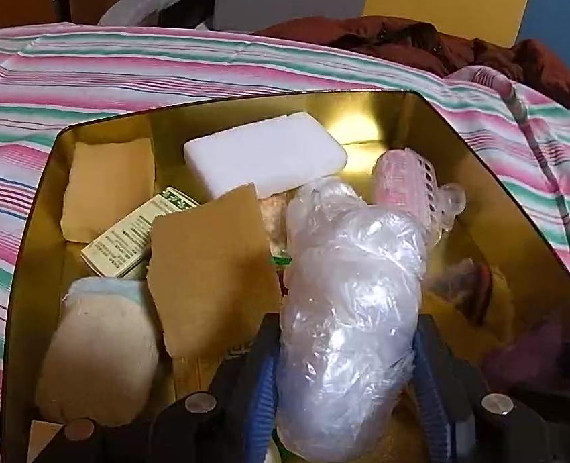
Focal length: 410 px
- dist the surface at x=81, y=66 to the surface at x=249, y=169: 322 millimeters
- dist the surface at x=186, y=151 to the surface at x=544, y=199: 289 millimeters
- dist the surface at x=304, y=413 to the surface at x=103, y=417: 99 millimeters
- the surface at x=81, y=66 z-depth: 419 millimeters
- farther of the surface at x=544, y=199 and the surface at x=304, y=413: the surface at x=544, y=199
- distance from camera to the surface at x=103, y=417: 146 millimeters
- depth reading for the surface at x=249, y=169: 247 millimeters
